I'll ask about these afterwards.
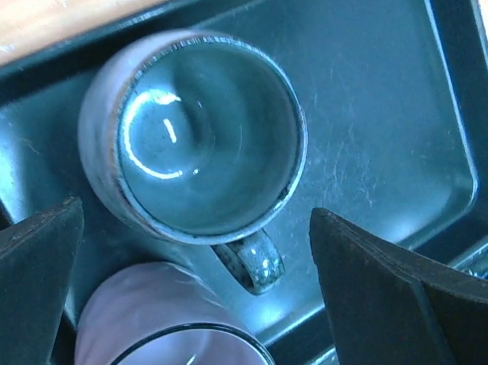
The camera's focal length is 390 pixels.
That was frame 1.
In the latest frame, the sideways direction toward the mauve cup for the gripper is left.
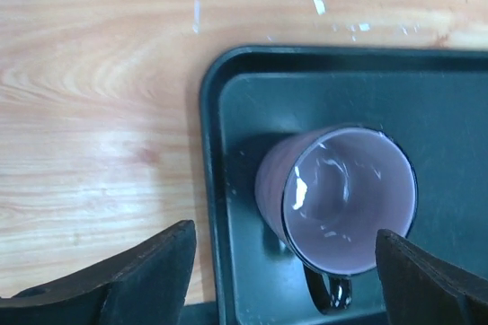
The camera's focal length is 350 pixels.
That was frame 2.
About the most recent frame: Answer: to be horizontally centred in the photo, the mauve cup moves left.
